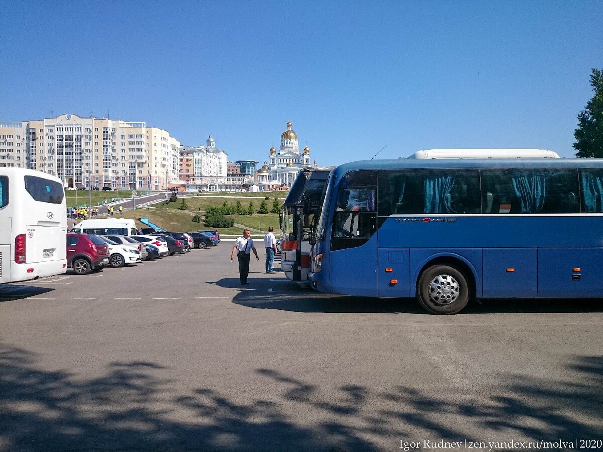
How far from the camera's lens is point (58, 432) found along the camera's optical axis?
4.23 meters

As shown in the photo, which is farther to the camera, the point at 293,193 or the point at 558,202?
the point at 293,193

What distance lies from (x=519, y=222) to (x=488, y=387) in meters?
5.44

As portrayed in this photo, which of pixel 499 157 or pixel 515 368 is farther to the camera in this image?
pixel 499 157

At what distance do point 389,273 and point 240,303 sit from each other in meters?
3.65

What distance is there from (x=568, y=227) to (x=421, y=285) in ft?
10.3

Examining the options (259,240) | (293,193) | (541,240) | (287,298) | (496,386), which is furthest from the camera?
(259,240)

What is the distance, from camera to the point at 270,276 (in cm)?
1889

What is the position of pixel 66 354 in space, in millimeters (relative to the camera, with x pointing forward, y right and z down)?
(6902, -3227, 1764)

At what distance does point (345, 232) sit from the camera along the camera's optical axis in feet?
32.7

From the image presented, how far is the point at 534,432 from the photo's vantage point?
13.8 feet

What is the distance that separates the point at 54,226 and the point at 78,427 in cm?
974

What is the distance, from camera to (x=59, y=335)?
26.7 feet

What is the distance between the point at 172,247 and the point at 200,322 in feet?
80.6

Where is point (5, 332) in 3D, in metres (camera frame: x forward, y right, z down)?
(8.44, -4.97, 1.78)

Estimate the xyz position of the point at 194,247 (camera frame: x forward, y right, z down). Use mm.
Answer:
(43875, -9324, 1865)

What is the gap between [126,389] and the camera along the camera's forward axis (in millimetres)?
5332

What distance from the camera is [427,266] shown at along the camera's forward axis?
10055 millimetres

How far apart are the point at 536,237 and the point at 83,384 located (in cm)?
848

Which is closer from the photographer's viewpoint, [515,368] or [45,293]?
[515,368]

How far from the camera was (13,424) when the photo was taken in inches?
172

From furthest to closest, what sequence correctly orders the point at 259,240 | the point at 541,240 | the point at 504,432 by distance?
the point at 259,240 → the point at 541,240 → the point at 504,432

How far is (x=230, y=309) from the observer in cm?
1077
